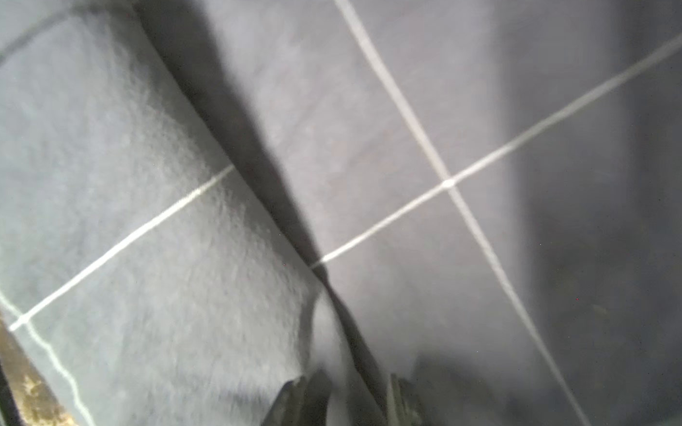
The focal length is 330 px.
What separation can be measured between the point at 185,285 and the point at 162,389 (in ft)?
0.098

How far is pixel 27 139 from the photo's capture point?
0.277 ft

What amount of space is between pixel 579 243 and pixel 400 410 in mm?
70

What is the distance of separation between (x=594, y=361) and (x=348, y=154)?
0.099 metres

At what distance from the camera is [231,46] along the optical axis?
99 millimetres

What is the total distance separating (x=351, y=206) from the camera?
0.340 feet

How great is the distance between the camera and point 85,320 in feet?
0.315

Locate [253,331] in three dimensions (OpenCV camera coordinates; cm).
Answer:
(-2.5, 3.2, 9.5)

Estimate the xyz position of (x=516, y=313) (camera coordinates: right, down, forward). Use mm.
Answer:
(56, 30, 104)

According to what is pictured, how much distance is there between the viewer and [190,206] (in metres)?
0.091

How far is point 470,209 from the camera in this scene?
0.324 ft

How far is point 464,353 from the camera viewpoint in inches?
4.29

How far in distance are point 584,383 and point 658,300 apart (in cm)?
3.2

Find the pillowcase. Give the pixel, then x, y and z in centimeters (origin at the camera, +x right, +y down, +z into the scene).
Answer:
(535, 109), at (5.5, -2.7, 9.1)

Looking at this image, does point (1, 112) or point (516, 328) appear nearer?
point (1, 112)

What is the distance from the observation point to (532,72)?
90 mm
